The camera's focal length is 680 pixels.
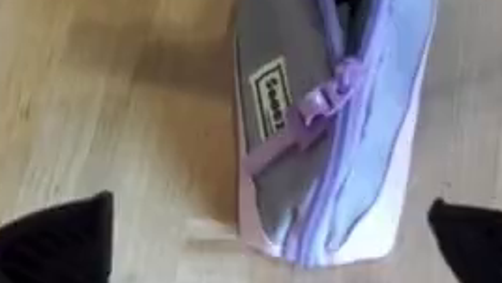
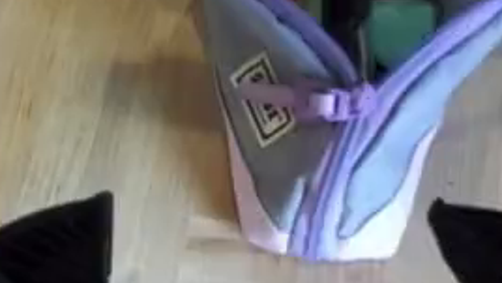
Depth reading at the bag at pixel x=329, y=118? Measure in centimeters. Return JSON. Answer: {"value_cm": 27.3}
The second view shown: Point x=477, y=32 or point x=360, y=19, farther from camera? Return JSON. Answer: {"value": "point x=360, y=19"}
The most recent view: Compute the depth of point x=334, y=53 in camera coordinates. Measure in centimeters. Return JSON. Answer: {"value_cm": 27.7}
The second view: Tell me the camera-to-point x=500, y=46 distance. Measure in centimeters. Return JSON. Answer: {"value_cm": 38.1}
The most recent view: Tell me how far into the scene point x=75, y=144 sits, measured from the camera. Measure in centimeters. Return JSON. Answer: {"value_cm": 35.4}
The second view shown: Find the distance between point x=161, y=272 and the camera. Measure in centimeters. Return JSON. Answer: {"value_cm": 32.9}
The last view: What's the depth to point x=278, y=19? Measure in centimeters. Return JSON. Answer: {"value_cm": 28.9}
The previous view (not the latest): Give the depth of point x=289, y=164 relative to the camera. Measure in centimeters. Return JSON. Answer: {"value_cm": 29.5}
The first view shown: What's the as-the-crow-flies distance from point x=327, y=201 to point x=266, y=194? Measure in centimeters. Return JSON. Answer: {"value_cm": 2.8}
